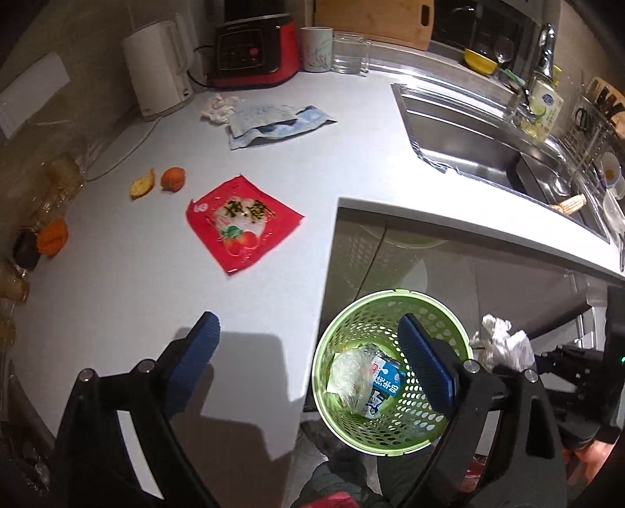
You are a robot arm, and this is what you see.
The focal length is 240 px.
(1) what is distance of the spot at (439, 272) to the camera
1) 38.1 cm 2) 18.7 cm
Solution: 1
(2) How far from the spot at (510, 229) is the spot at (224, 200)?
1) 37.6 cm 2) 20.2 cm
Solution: 1
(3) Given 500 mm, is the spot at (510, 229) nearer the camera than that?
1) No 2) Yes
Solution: 2
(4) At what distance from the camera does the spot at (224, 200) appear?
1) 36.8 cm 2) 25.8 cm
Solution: 2
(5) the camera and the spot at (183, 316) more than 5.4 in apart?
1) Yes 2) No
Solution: 1
